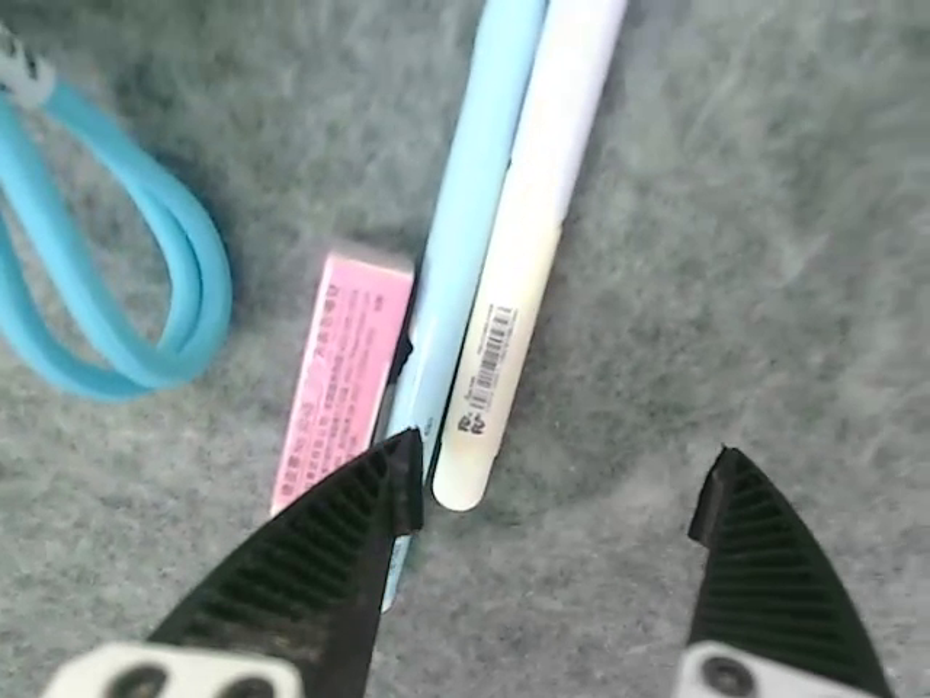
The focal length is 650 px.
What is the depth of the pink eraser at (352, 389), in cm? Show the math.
Physical span ~ 1.7 cm
Opposite edges: (299, 377), (387, 397)
Span in the image = sqrt((387 - 299)**2 + (397 - 377)**2) = 90 px
Depth = focal length * physical span / span in the image = 650 * 1.7 / 90 = 12.3 cm
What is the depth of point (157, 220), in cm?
12.0
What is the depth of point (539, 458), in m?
0.146
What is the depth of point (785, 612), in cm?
8.6
